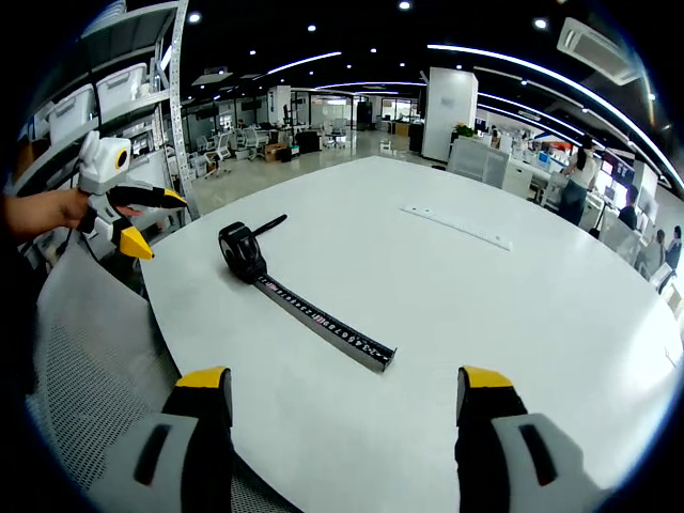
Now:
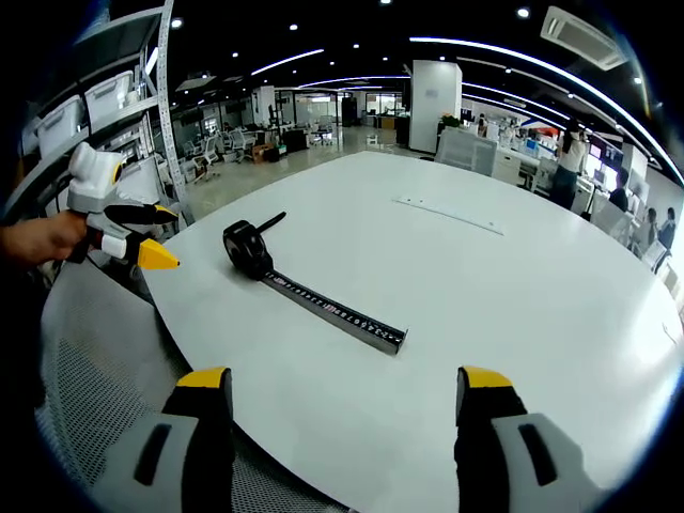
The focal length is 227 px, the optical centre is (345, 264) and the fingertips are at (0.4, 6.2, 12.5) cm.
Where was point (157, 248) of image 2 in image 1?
[137, 238]
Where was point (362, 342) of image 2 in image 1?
[349, 357]
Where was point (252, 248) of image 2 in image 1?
[246, 251]
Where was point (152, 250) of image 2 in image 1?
[131, 239]
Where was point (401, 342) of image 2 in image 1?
[389, 360]
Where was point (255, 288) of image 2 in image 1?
[247, 291]
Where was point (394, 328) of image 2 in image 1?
[383, 346]
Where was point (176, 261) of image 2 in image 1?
[151, 253]
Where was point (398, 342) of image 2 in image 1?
[385, 360]
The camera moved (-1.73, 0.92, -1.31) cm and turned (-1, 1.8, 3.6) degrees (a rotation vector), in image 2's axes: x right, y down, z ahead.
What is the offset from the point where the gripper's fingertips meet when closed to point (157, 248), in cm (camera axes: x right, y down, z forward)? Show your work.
In image 1: (137, 238)
Lens distortion: too large to triangulate
Depth ≈ 17.9 cm
Right of the camera ≈ -20.0 cm
Down from the camera ≈ -1.7 cm
From the fingertips = (right, down, depth) − fingertips = (-20.0, -1.7, 17.9) − (0.4, 6.2, 12.5) = (-20.4, -7.9, 5.4) cm
Would the fingertips close on that exact spot? no
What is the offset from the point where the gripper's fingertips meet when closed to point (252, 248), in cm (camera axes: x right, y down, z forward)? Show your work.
In image 1: (246, 251)
Lens distortion: too large to triangulate
Depth ≈ 32.6 cm
Right of the camera ≈ -14.2 cm
Down from the camera ≈ -2.4 cm
From the fingertips = (right, down, depth) − fingertips = (-14.2, -2.4, 32.6) − (0.4, 6.2, 12.5) = (-14.6, -8.6, 20.1) cm
Would the fingertips close on that exact spot? no
